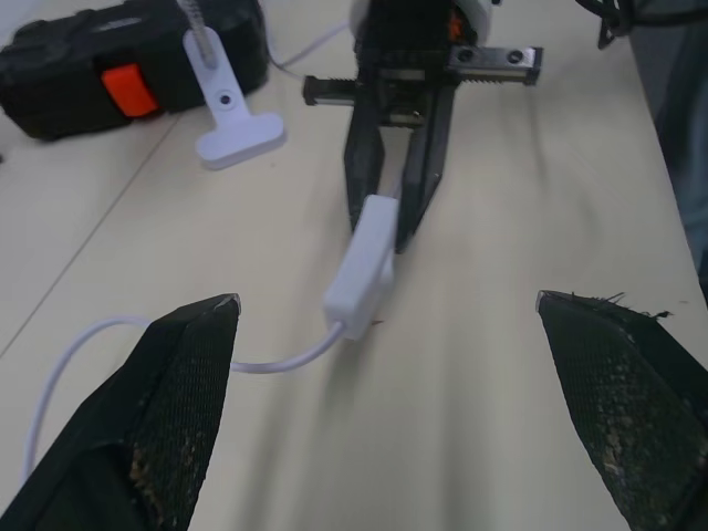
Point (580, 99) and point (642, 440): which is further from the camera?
Point (580, 99)
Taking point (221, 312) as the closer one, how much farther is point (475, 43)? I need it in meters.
0.123 m
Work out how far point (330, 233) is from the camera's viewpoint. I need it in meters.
0.283 m
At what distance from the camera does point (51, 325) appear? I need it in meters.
0.292 m
